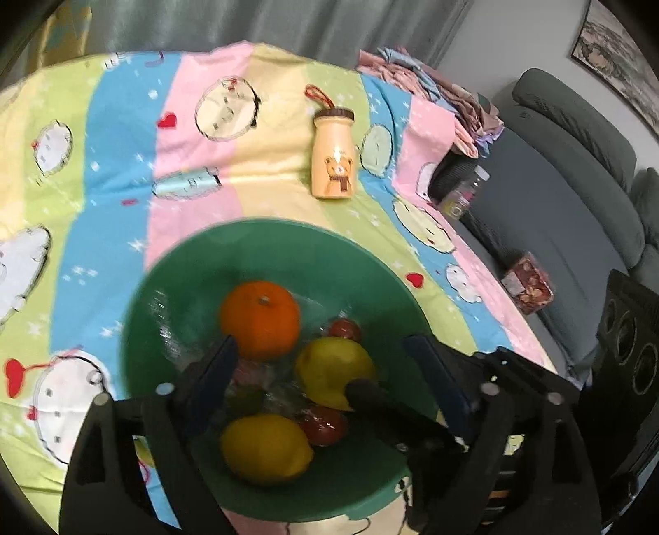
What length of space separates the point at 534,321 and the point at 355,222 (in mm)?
512

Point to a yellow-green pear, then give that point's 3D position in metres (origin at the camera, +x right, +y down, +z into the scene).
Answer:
(334, 371), at (0.002, 0.069, 0.161)

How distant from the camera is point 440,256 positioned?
422 mm

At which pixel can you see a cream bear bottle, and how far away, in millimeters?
(334, 160), 340 millimeters

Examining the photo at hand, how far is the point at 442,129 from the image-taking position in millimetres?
460

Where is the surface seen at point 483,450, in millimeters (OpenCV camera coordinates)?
(40, 47, 44)

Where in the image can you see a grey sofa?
[556,185]

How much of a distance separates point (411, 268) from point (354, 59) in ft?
2.857

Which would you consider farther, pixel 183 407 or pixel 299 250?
pixel 299 250

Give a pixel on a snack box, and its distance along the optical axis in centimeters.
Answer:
(527, 284), 43.8 centimeters

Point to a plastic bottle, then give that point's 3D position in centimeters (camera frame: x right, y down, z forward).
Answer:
(463, 193), at (33.0, -18.8, 54.5)

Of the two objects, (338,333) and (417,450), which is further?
(338,333)

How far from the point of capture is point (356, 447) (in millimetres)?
148

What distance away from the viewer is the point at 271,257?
0.695ft

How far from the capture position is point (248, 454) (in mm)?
110

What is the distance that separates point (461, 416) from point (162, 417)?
97 millimetres

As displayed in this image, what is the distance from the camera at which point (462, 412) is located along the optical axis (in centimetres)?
6.4

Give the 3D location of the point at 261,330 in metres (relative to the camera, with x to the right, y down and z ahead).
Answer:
(-0.048, 0.043, 0.168)

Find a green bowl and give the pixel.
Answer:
(288, 247)

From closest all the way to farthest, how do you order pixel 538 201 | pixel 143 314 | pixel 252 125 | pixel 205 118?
pixel 143 314 < pixel 205 118 < pixel 252 125 < pixel 538 201

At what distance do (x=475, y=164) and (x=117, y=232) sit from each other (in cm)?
73.0

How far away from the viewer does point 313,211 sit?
1.153ft

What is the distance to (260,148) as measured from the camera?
33.5 cm
